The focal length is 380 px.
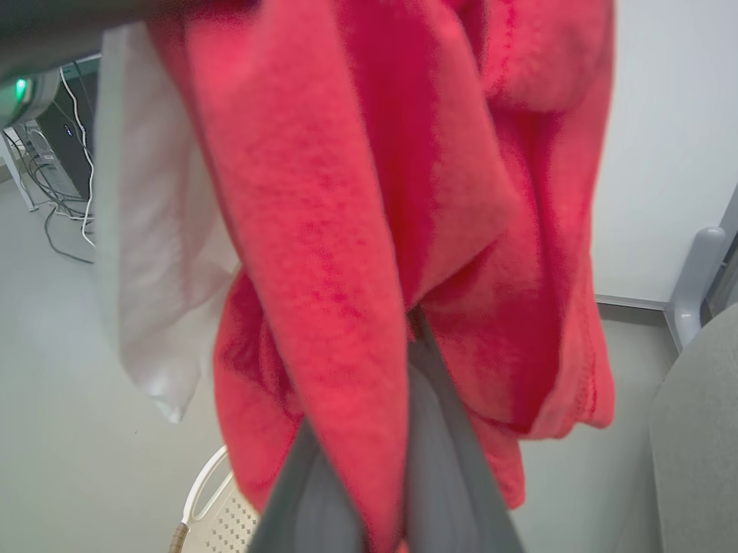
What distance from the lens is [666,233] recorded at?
576 millimetres

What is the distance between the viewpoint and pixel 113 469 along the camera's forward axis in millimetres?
641

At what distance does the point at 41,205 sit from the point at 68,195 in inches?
7.65

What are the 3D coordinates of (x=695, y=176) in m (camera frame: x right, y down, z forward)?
(0.477, -0.147, 0.511)

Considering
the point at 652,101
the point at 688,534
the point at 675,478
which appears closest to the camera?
the point at 688,534

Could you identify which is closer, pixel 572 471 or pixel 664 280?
pixel 572 471

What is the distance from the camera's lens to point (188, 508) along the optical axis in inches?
16.26

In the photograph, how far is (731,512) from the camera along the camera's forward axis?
25.1 cm

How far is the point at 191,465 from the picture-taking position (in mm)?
627

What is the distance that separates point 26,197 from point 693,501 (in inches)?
89.71

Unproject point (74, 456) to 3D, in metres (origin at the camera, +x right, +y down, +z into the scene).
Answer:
(-0.521, 0.320, 0.674)

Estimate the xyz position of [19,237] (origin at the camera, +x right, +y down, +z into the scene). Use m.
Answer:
(-1.351, -0.150, 1.472)

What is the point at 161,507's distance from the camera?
579 mm

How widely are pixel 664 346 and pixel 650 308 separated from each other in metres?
0.08

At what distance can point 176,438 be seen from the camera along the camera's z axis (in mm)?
669

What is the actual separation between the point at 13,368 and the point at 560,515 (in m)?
1.16

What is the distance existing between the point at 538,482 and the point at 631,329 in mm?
383

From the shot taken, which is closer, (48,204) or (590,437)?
(590,437)

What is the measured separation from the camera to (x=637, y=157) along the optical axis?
52.7cm

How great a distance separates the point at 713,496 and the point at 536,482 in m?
0.28

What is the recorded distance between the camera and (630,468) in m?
0.52

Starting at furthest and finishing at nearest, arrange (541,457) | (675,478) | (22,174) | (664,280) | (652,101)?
(22,174) > (664,280) > (541,457) > (652,101) > (675,478)

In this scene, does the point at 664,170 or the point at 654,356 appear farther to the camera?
the point at 654,356
